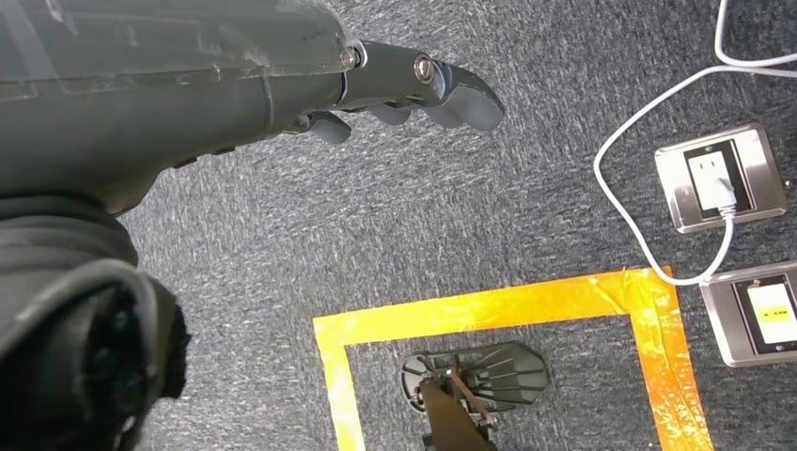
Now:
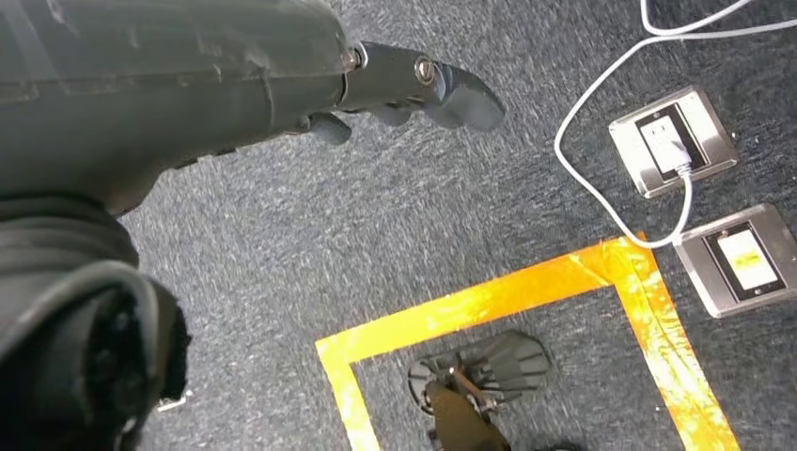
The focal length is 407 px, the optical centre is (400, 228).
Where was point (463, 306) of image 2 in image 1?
[470, 309]
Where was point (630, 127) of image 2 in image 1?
[677, 156]
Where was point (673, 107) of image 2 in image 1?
[728, 143]
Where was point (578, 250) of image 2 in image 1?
[598, 273]
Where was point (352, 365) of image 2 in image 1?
[347, 347]
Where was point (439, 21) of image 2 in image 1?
[494, 11]
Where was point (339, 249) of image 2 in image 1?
[352, 230]
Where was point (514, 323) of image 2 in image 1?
[519, 335]
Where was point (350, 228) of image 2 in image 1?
[366, 211]
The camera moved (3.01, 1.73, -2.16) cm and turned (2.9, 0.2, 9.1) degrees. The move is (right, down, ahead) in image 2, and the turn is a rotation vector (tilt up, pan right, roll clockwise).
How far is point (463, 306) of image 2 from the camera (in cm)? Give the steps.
Match in image 1: (470, 309)
Lens distortion: small
Corrected for the turn = (470, 309) rotated by (-2.9, -0.2, -9.1) degrees = (483, 318)
Shift in x = 483 - 463 = 20 px
Pixels from centre = 483 - 400 = 83 px
Depth = (focal length · move right - pixels from centre · move ahead) / shift = (407 · 3.01 - 83 · (-2.16)) / 20 = (1225.07 - (-179.28)) / 20 = 1404.35 / 20 = 70.2 cm
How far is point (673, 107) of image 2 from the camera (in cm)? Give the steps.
Match in image 1: (728, 143)
Lens distortion: small
Corrected for the turn = (728, 143) rotated by (-2.9, -0.2, -9.1) degrees = (706, 115)
Shift in x = 706 - 673 = 33 px
Pixels from centre = 706 - 400 = 306 px
Depth = (focal length · move right - pixels from centre · move ahead) / shift = (407 · 3.01 - 306 · (-2.16)) / 33 = (1225.07 - (-660.96)) / 33 = 1886.03 / 33 = 57.2 cm
